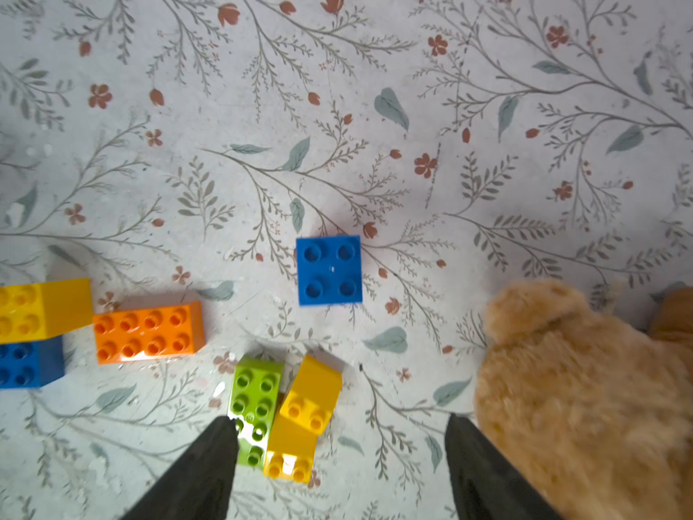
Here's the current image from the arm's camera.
In the pointing direction, the distance still to close between the jaws and the brown plush toy at x=614, y=410 is 39 mm.
Laterally, the brown plush toy at x=614, y=410 lies away from the gripper tips by 130 mm to the right.
